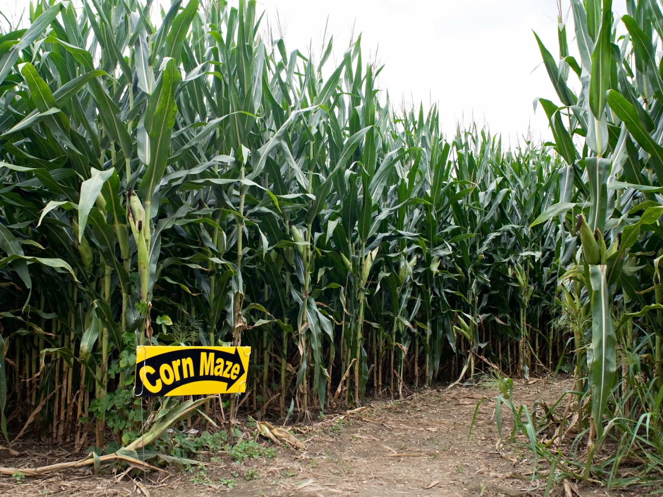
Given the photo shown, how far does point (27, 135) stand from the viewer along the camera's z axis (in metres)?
2.25

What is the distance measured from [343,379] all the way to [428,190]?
1956 mm

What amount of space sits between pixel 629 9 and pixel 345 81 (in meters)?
1.84

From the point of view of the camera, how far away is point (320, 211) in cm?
315

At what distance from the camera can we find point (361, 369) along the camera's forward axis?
351cm

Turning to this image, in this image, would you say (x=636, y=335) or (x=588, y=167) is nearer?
(x=588, y=167)

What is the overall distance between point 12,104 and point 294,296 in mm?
1733

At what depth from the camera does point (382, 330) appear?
12.2ft

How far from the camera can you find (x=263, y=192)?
2991mm

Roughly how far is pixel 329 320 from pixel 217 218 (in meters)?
1.15

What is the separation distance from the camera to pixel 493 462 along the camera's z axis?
97.2 inches

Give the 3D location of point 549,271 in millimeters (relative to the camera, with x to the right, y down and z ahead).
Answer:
(2174, 228, 4998)

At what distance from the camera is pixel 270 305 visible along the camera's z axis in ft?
10.4

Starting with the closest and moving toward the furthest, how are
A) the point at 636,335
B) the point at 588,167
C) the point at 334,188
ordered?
the point at 588,167, the point at 636,335, the point at 334,188

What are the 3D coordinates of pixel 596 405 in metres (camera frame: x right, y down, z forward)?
(1.01, 0.59, 1.90)

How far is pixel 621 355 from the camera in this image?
7.42ft

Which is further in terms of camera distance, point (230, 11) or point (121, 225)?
point (230, 11)

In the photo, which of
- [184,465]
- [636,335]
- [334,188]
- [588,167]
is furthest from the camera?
[334,188]

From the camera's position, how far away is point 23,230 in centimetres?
258

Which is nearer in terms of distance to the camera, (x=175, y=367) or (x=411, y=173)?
(x=175, y=367)

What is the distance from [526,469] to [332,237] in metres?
1.76

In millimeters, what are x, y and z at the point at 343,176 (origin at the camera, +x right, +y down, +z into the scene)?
(75, -469, 3218)

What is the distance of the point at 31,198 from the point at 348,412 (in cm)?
228
